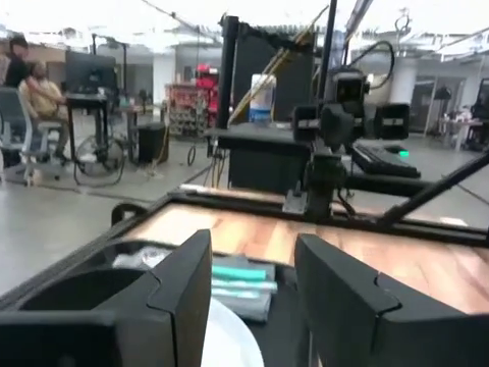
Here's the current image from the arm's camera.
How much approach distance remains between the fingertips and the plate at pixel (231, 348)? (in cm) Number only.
16.0
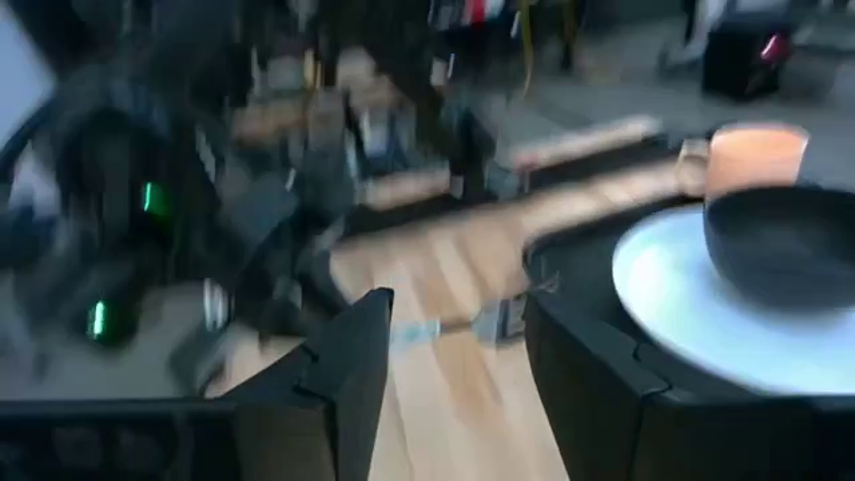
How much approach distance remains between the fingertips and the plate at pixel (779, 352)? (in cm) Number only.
20.0
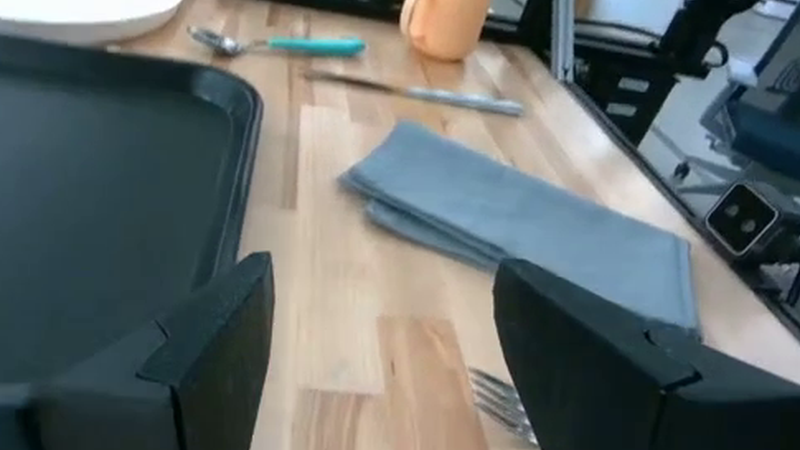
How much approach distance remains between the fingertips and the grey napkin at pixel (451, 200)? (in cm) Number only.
19.0
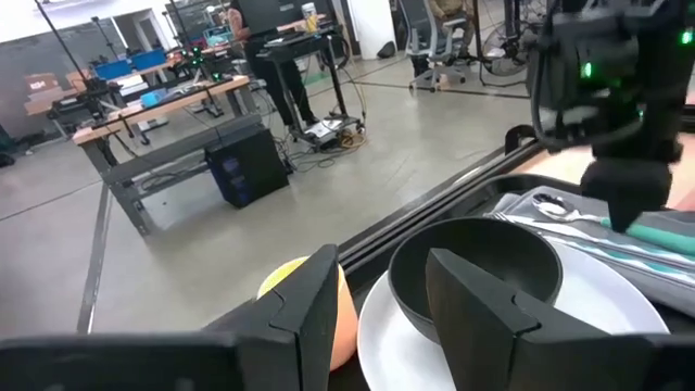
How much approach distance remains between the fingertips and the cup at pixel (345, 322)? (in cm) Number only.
17.4
